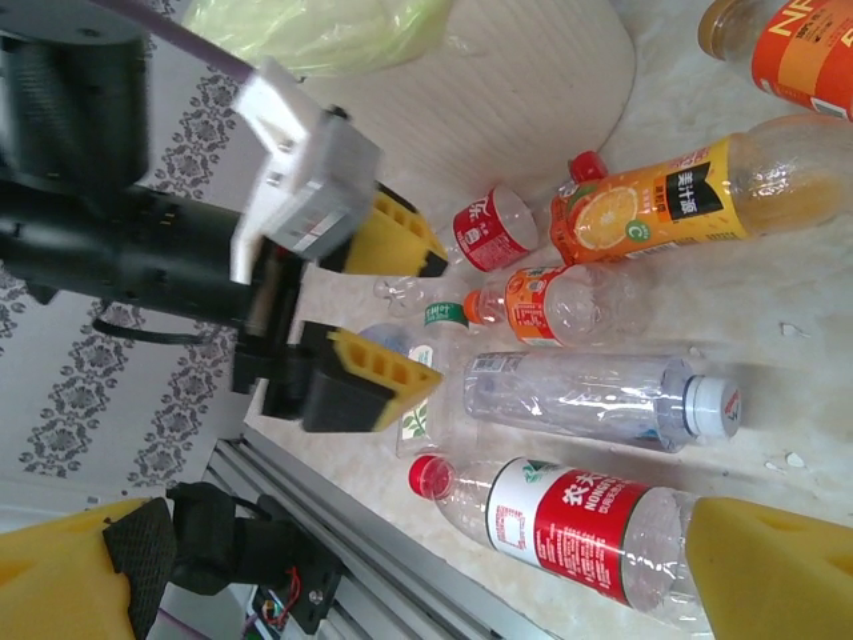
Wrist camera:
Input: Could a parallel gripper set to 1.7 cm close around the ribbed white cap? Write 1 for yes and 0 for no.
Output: 0
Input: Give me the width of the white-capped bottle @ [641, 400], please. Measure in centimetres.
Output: 5.3 cm.
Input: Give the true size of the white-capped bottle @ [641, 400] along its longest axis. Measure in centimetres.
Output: 17.9 cm.
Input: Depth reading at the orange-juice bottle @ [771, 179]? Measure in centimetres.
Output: 27.9 cm.
